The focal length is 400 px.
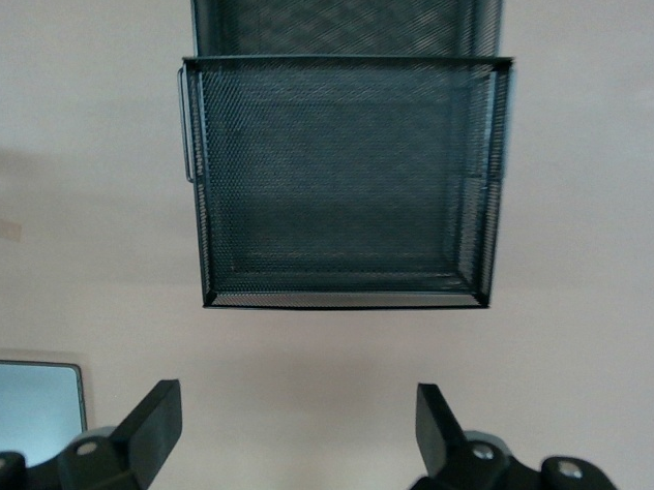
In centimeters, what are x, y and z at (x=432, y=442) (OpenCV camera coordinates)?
(3.3, 6.2, 12.5)

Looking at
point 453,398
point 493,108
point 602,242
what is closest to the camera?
point 493,108

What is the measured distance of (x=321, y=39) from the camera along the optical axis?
43.2cm

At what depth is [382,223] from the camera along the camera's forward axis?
472 millimetres

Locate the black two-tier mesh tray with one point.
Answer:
(347, 63)

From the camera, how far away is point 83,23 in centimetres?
43.2

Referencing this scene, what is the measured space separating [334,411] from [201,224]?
332 millimetres

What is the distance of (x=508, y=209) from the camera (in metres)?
0.476

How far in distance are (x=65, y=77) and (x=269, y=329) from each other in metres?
0.374

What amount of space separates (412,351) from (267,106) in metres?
0.349

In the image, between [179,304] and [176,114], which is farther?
[179,304]

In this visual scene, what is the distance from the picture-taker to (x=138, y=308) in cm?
50.7

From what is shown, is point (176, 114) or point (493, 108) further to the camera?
point (176, 114)

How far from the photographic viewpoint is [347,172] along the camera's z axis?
45.7 centimetres

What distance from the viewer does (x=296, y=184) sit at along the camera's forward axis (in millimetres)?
457

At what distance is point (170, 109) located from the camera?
0.452m

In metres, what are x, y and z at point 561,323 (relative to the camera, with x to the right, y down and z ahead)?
(0.300, 0.100, 0.508)

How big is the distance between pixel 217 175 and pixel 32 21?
29.5 cm
